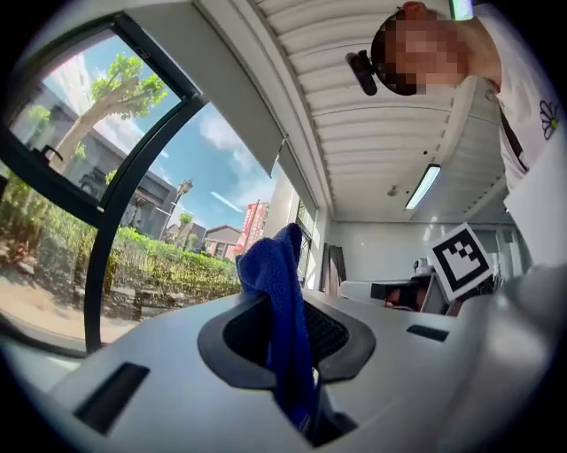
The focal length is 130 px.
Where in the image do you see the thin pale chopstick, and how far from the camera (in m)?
I can't tell, because I don't see any thin pale chopstick.

How far off is the spot at 353,141 from whoever took this picture?
1.61 meters

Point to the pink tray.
I can't tell, because I don't see any pink tray.

Compute the depth of the spot at 305,200 in camera coordinates.
2.18 meters

